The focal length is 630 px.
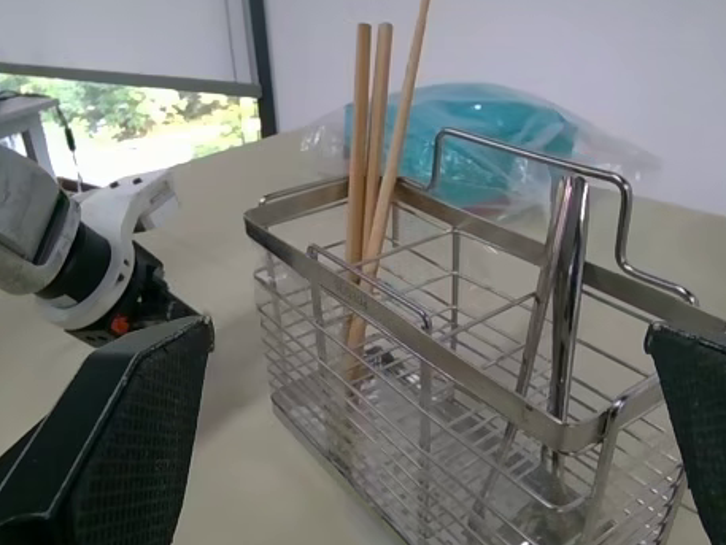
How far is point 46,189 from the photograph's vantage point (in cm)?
30.1

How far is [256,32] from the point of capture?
118.0 centimetres

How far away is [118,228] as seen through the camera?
34.3cm

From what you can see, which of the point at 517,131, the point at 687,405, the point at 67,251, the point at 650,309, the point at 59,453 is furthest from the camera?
the point at 517,131

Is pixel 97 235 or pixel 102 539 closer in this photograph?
pixel 102 539

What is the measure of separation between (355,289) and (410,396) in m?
0.050

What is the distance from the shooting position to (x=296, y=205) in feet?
1.035

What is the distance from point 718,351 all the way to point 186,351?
0.072 meters

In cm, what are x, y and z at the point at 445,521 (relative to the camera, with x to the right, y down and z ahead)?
(3.6, 11.0, 27.3)

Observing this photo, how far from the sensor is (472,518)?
0.253 m

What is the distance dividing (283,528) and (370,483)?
0.161ft

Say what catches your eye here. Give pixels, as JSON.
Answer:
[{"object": "spoon", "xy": [558, 320]}]

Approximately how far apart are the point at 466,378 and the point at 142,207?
0.809ft

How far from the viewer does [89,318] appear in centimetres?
33.2

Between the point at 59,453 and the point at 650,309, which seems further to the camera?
the point at 650,309

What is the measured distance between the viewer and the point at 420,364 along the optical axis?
221 mm

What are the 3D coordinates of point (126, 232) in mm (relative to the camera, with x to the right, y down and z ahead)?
(-133, -22, 348)

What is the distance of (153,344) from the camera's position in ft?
0.259
